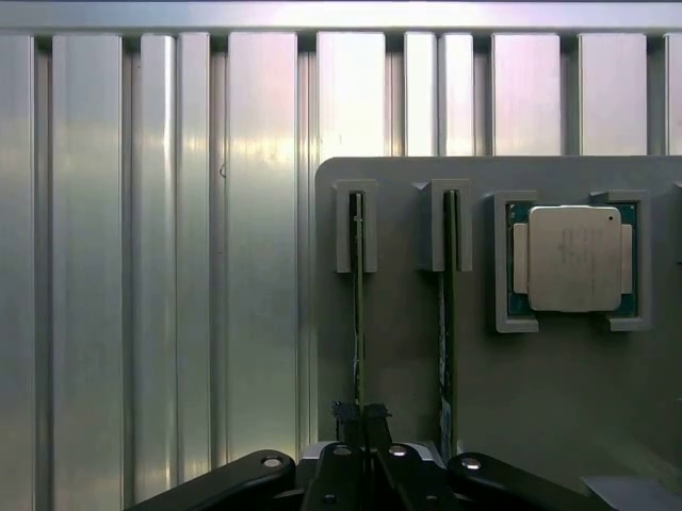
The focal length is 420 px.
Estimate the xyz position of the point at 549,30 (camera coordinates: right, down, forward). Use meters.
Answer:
(0.096, -0.105, 0.190)

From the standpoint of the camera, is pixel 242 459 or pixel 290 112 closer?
pixel 242 459

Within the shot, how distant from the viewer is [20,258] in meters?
0.19

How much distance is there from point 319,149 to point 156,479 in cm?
16.6

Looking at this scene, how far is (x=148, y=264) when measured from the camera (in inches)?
7.42

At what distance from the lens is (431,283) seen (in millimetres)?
180

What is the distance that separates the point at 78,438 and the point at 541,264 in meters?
0.21

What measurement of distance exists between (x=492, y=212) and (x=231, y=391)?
0.14 metres

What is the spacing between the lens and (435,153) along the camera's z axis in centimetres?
18.8

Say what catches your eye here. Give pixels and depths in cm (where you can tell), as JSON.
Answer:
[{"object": "ribbed metal table", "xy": [161, 266], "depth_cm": 18.9}, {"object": "ram", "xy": [358, 309]}, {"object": "square silver processor", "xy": [575, 258], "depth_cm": 16.7}, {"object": "grey holder plate", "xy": [405, 362], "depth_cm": 17.9}]

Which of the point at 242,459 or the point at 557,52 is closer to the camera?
the point at 242,459

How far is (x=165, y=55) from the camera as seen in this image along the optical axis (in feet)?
0.62

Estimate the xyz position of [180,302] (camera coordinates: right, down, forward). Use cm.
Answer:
(-7.2, 1.9, 18.8)

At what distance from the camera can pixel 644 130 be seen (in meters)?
0.19

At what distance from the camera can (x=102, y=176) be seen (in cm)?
18.8

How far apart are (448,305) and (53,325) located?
0.17 metres

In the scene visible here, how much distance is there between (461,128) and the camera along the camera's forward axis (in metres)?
0.19
